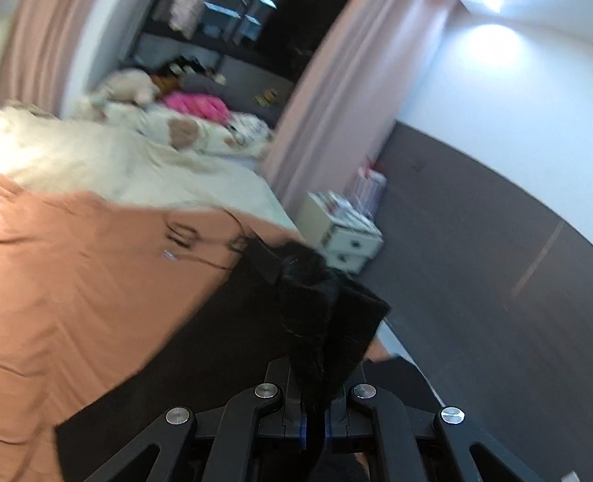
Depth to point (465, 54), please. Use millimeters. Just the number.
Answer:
1353
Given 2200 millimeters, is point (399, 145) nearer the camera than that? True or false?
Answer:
True
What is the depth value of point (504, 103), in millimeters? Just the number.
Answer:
1159
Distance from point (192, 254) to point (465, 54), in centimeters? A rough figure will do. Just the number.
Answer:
201
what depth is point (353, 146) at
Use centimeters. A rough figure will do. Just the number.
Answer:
165
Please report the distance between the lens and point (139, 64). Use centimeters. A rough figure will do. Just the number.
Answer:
153
